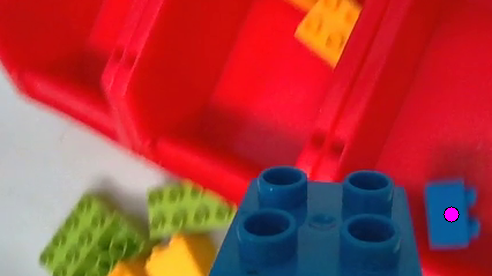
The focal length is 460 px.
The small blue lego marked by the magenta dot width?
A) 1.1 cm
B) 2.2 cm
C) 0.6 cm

B)

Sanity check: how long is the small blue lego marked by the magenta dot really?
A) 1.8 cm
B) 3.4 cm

B)

